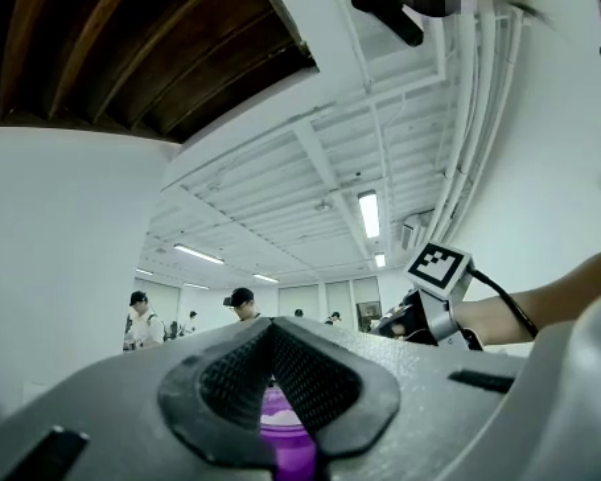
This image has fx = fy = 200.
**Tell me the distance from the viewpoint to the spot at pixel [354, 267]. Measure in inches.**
186.5 inches

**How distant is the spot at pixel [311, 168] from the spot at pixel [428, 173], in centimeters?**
146.4 centimeters

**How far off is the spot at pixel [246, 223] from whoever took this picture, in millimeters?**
3129 millimeters

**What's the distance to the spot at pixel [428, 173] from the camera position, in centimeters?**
220.8 centimeters

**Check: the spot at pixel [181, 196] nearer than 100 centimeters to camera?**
no

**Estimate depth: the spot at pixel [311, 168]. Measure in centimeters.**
209.4 centimeters

